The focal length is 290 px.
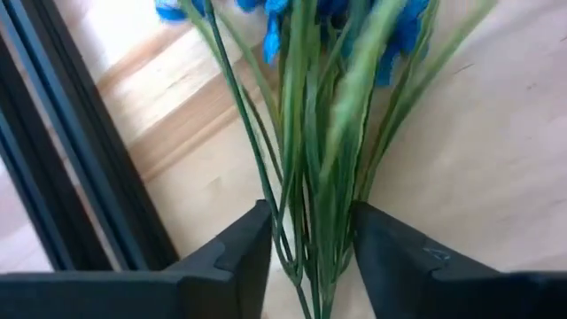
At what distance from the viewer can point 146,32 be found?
150mm

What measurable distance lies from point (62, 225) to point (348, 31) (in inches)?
7.37

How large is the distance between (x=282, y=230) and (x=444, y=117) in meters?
0.08

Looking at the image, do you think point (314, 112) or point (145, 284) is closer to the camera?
point (145, 284)

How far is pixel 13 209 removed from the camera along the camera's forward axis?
18.5cm

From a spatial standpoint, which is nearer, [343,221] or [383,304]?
[383,304]

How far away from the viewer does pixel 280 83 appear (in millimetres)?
111

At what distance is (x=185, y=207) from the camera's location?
0.15 m

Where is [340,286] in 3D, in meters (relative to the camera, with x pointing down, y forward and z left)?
(0.056, 0.129, -0.025)

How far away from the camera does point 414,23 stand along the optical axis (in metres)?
0.10

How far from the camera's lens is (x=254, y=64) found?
0.414 ft

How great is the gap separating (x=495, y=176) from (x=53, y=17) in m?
0.24

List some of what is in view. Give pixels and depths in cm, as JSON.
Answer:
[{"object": "blue flowers", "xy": [310, 159], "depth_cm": 10.2}]

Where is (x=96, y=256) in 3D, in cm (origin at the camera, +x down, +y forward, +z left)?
(5.5, 16.4, 11.0)

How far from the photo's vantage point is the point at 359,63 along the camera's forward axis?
0.317 ft

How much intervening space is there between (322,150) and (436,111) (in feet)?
0.16

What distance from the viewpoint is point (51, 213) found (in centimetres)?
16.5

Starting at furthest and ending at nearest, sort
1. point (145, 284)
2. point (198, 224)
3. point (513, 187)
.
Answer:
point (198, 224) → point (513, 187) → point (145, 284)
